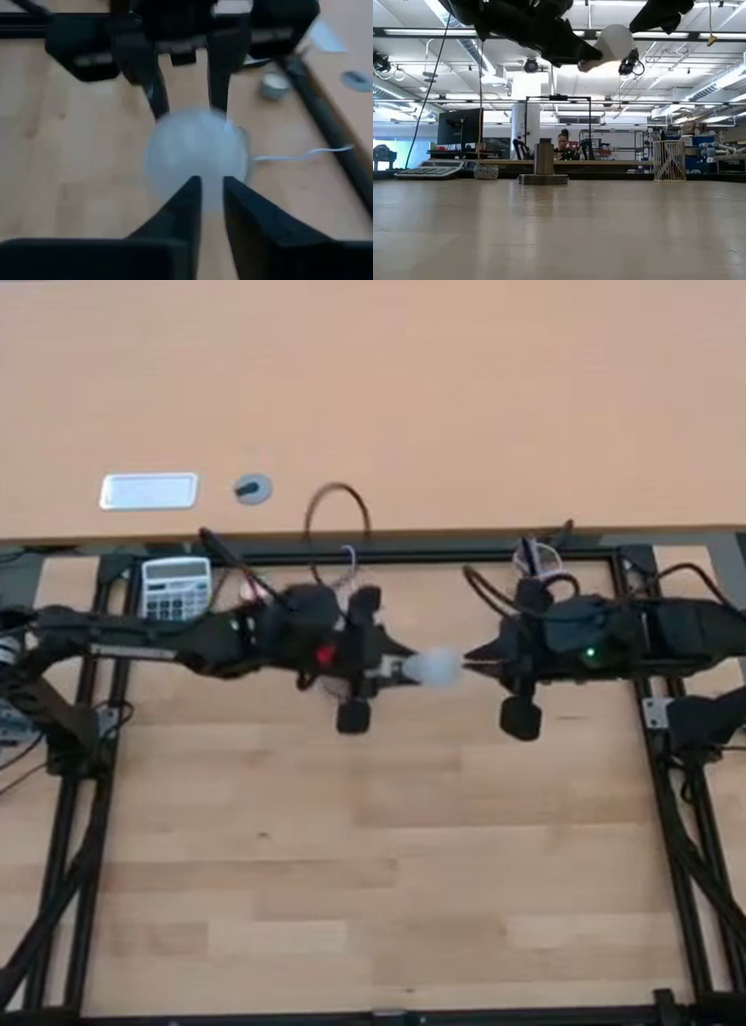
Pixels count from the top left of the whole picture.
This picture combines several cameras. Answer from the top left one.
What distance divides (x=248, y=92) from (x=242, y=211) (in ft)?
1.630

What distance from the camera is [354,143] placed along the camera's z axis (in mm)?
493

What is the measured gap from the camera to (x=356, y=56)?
663mm

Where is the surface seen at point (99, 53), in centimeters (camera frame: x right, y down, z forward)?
(-6.9, -6.9, 19.9)

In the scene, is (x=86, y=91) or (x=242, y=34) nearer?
(x=242, y=34)

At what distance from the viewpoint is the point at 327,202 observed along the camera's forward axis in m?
0.408

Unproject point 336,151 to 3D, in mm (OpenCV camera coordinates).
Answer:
(279, 21, 464)

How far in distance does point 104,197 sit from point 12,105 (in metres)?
0.261

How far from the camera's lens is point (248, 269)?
0.072 metres

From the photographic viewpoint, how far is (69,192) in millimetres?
376

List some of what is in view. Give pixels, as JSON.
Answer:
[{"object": "thin white cord", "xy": [301, 155]}, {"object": "globe", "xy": [196, 153]}]

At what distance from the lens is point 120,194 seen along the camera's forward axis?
1.257 feet

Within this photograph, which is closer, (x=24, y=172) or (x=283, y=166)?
(x=24, y=172)

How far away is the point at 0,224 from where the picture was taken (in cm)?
34.1

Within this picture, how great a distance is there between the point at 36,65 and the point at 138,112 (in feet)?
0.821

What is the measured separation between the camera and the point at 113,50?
18.1 cm

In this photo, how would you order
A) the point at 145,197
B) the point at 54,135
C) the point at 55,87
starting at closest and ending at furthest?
the point at 145,197
the point at 54,135
the point at 55,87

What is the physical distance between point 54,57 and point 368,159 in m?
0.535
